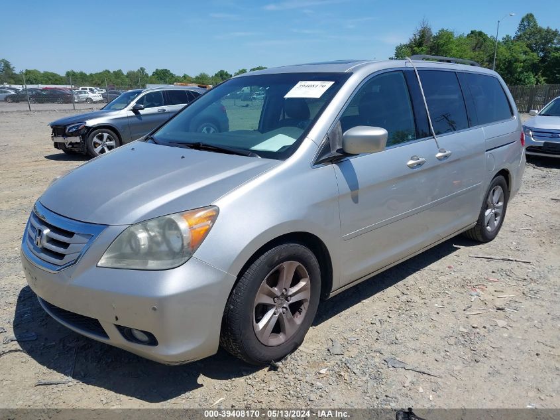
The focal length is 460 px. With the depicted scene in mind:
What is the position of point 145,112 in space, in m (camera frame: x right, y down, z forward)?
(-3.29, -2.38, 11.22)

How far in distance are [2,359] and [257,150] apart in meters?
2.17

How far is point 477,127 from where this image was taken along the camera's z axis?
15.1 feet

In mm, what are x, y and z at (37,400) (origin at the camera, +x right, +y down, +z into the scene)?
(-1382, 1084, 2611)

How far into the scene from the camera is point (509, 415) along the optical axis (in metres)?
2.56

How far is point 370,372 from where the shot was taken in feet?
9.57

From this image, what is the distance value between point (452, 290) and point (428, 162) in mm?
1200

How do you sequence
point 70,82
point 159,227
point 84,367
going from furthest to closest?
1. point 70,82
2. point 84,367
3. point 159,227

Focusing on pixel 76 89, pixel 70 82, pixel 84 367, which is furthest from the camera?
pixel 76 89

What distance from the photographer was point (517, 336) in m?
3.37

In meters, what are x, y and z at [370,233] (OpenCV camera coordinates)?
(0.67, 0.17, 3.37)

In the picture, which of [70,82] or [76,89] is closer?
[70,82]

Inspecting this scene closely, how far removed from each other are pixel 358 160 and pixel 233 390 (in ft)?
5.68

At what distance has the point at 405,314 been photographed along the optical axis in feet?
12.0

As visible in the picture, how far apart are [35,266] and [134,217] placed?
2.50ft

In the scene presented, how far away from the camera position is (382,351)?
3152mm

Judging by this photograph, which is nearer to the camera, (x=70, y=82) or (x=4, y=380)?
(x=4, y=380)

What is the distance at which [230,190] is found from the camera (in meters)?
2.63

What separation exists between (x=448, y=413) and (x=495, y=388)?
427 mm

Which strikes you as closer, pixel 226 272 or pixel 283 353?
pixel 226 272

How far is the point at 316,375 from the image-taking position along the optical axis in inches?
113

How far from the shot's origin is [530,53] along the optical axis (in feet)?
202

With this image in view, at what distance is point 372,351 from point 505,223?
3852 mm
